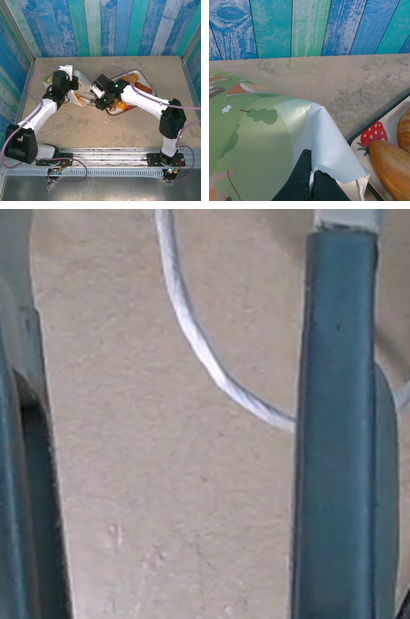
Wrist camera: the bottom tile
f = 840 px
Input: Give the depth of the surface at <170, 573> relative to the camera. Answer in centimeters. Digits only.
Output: 23
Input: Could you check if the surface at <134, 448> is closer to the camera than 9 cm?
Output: No
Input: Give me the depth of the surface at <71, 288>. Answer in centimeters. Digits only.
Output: 23
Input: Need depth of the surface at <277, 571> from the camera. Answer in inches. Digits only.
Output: 9
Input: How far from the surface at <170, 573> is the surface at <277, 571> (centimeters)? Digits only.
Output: 3
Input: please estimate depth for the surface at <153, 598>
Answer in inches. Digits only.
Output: 9
